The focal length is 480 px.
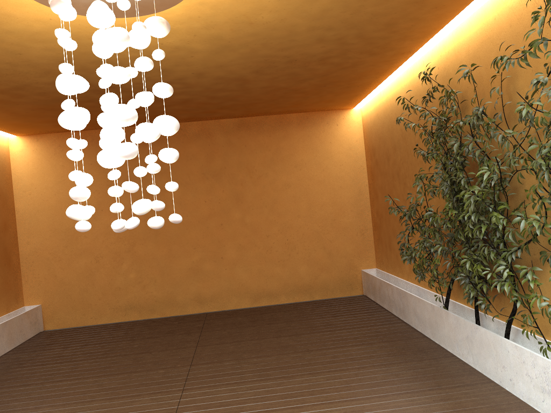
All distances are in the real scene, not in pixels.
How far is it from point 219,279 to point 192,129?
240 centimetres

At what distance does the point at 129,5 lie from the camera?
9.24 ft

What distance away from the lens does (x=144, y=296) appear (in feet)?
24.3

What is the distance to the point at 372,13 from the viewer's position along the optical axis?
3.80m

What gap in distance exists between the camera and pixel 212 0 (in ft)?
10.8

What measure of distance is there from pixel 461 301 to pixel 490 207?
6.10 ft

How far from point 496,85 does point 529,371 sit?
2146 mm

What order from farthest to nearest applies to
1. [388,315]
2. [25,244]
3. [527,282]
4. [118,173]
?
[25,244]
[388,315]
[527,282]
[118,173]

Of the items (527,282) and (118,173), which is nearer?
(118,173)

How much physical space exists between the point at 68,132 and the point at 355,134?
14.8 ft

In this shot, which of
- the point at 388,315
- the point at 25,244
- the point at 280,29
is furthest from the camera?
the point at 25,244

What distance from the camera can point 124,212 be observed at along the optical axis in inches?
291

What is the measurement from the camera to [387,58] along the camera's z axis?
5.09 metres

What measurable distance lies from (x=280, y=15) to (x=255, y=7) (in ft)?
0.87

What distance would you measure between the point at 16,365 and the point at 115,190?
13.2ft

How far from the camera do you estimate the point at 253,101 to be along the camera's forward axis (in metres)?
6.49

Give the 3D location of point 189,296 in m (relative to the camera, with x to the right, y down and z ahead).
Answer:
(-1.35, 1.41, 7.47)

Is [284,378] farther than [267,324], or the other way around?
[267,324]

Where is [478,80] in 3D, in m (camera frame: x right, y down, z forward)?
(1.71, -1.06, 4.02)

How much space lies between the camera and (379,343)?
4998mm

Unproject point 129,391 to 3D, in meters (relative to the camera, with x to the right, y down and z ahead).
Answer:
(-1.31, 1.67, 4.29)

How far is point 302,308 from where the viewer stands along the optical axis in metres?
7.05

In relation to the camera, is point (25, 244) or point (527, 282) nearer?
point (527, 282)
